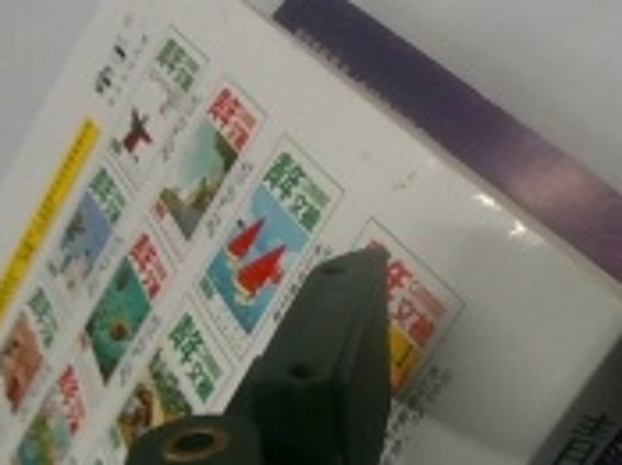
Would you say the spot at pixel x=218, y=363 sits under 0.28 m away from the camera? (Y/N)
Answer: Y
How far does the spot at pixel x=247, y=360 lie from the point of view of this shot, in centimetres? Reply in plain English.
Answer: The spot at pixel x=247, y=360 sits 13.7 cm from the camera.
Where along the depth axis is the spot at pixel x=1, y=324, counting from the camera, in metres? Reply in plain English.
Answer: The camera is separated from the spot at pixel x=1, y=324 by 0.227 m.
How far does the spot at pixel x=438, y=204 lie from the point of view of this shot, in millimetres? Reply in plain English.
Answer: Relative to the camera, the spot at pixel x=438, y=204 sits at a depth of 106 mm.
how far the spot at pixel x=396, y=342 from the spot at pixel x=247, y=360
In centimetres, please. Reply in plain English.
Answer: The real-world distance between the spot at pixel x=396, y=342 and the spot at pixel x=247, y=360 is approximately 4.0 cm.
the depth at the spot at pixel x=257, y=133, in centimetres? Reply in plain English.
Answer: The depth of the spot at pixel x=257, y=133 is 16.5 cm.
